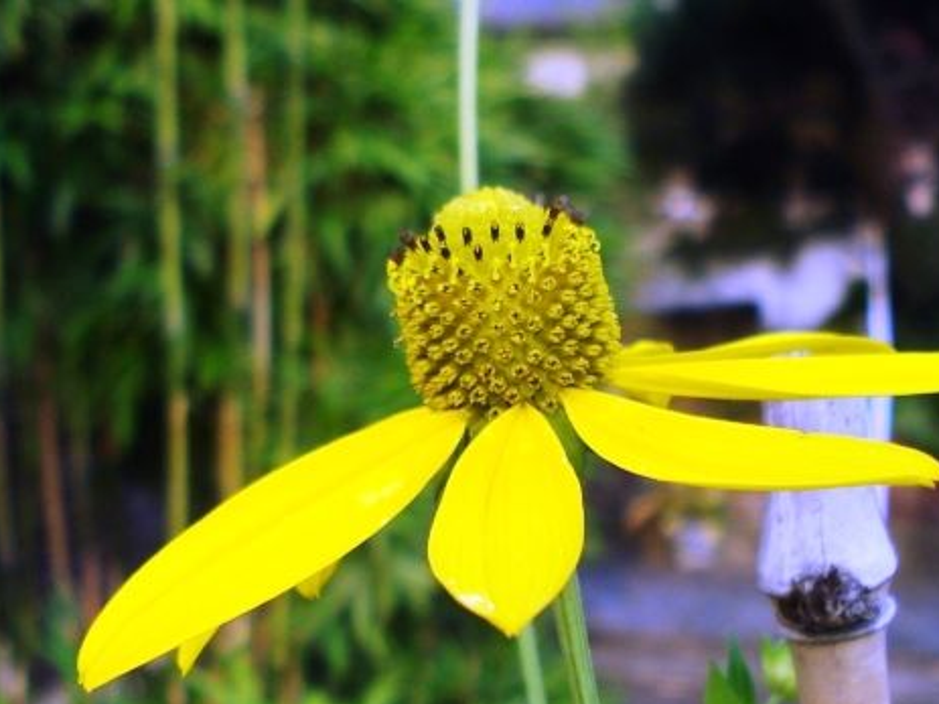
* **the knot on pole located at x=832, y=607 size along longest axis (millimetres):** 13
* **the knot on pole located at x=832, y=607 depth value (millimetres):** 243
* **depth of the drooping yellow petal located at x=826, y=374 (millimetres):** 225
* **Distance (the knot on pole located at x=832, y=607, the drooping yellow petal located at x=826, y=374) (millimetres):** 31
